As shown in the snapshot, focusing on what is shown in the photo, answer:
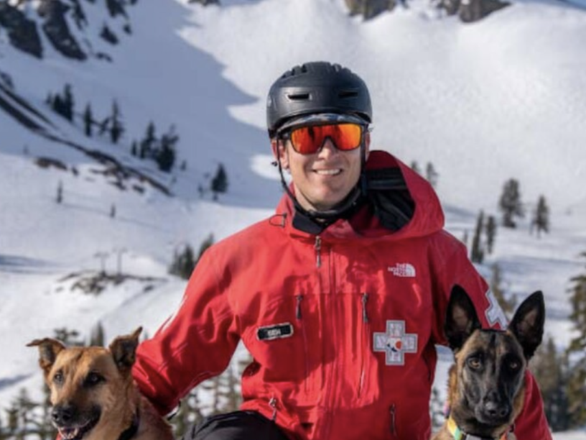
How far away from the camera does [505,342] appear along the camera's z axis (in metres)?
4.87

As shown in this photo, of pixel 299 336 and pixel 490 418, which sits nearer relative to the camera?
pixel 490 418

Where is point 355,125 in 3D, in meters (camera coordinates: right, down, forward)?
(0.45, -0.68, 5.97)

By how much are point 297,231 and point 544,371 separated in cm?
7526

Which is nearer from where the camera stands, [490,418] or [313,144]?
[490,418]

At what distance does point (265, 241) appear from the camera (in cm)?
596

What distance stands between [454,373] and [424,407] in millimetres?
773

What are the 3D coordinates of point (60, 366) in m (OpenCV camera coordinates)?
(-1.46, 0.92, 5.26)

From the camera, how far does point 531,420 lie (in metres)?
5.46

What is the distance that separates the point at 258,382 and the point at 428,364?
48.0 inches

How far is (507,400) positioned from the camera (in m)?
4.73

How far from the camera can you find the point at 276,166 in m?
6.48

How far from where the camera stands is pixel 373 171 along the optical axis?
238 inches

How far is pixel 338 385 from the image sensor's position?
5449 mm

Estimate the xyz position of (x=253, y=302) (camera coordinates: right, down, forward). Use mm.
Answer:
(-272, 572, 5788)

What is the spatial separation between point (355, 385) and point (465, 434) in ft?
2.67

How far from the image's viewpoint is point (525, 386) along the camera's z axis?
16.9ft

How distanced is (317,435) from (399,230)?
1.47 metres

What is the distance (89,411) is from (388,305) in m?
2.04

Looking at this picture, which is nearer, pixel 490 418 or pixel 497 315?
pixel 490 418

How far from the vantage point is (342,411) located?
5417 mm
